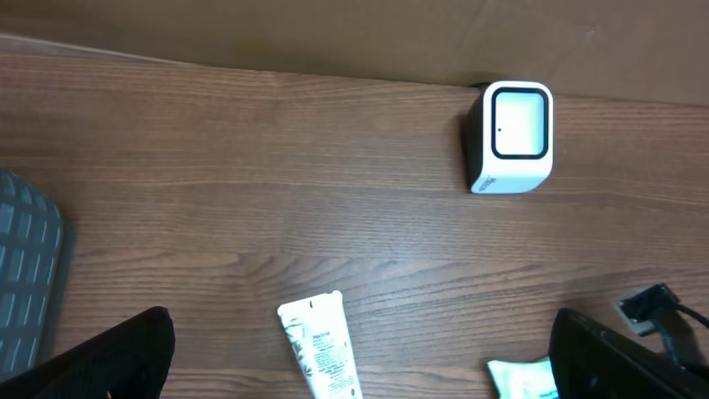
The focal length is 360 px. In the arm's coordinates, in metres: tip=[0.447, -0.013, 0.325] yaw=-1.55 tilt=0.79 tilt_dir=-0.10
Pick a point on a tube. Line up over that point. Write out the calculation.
Tube: pixel (311, 316)
Spot straight below the gripper: (317, 323)
Gap right in the image ≈ -0.006 m
Gap up in the image ≈ 0.007 m
Image right, in the arm's axes = (cos(yaw), sin(yaw)) = (cos(-1.55), sin(-1.55)) = (0.021, -1.000)
Image up, in the arm's axes = (-sin(yaw), cos(yaw)) = (1.000, 0.021)
Move = gap right · image right + gap up · image up = -0.006 · (0.021, -1.000) + 0.007 · (1.000, 0.021) = (0.007, 0.006) m
New position = tip + move = (0.447, -0.013) + (0.007, 0.006) = (0.454, -0.007) m
Length of the move = √(0.007² + 0.006²) = 0.009 m
Lined up before the move (within 0.02 m)? 0.009 < 0.02, so yes
